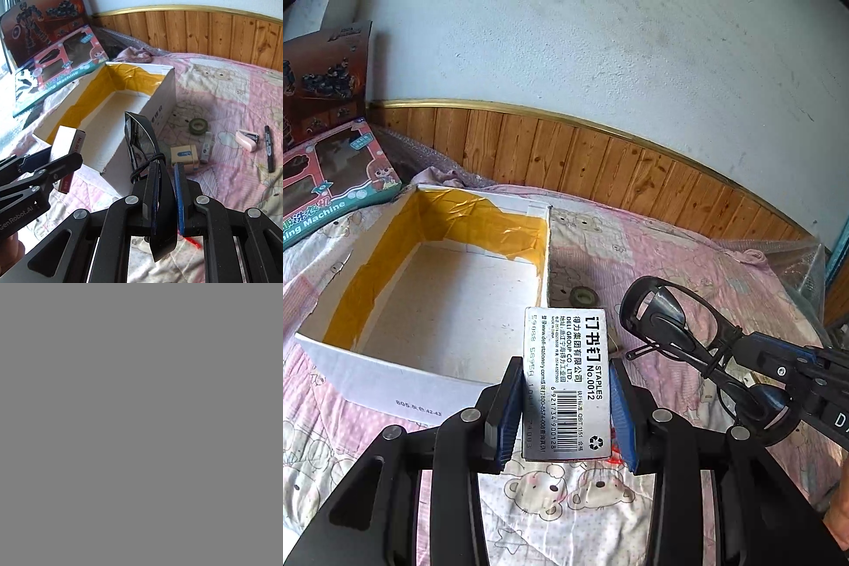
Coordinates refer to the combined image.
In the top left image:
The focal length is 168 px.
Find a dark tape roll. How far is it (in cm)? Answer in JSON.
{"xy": [199, 124], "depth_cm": 42.1}
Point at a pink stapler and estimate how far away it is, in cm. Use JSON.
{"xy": [247, 139], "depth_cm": 34.7}
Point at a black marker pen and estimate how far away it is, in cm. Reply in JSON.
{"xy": [269, 148], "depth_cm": 33.5}
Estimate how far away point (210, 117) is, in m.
0.437
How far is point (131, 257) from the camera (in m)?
0.222
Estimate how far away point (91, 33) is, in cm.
64.4
